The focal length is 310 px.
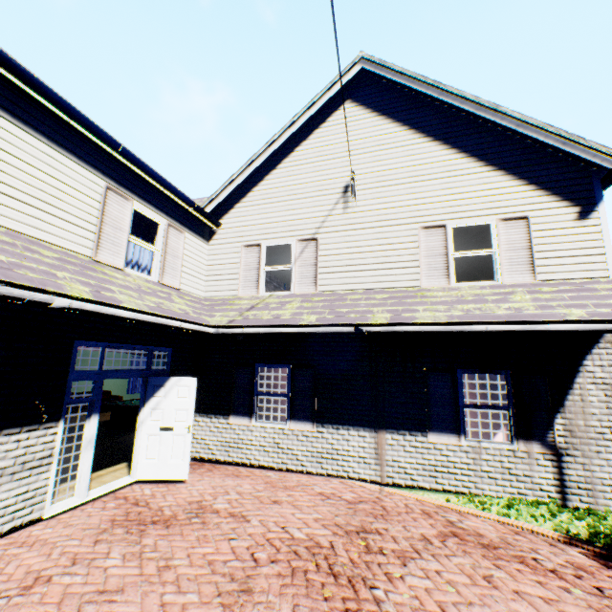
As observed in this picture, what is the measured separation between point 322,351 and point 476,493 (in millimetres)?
4428

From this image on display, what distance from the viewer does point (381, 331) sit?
6188 mm

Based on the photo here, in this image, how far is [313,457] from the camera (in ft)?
24.6

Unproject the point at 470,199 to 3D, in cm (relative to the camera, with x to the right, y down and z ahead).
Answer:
(405, -262, 752)

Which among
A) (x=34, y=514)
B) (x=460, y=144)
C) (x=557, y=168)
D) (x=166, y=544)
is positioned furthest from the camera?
(x=460, y=144)

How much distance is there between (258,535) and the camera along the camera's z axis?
186 inches

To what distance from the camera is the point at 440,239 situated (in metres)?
7.54

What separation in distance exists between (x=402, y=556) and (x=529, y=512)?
10.1 feet

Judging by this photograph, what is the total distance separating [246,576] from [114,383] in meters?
17.1

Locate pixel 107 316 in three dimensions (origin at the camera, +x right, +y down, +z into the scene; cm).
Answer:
(-310, 16, 479)

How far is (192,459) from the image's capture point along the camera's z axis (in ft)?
28.3

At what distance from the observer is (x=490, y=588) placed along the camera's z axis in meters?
3.52

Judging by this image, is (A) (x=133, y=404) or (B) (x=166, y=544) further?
(A) (x=133, y=404)

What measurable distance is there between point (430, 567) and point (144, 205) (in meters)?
8.61

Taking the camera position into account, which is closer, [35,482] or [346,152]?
[35,482]

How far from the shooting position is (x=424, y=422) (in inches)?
272

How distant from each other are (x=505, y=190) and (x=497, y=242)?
132 cm

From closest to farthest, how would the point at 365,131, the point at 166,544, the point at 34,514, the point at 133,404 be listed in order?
1. the point at 166,544
2. the point at 34,514
3. the point at 365,131
4. the point at 133,404

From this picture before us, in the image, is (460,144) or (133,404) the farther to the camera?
(133,404)

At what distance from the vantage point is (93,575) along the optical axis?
376 cm

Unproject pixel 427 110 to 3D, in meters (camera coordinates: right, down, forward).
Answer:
(3.31, -5.30, 8.30)

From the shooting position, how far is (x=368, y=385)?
24.3 ft

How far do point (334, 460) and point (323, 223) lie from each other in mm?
6157
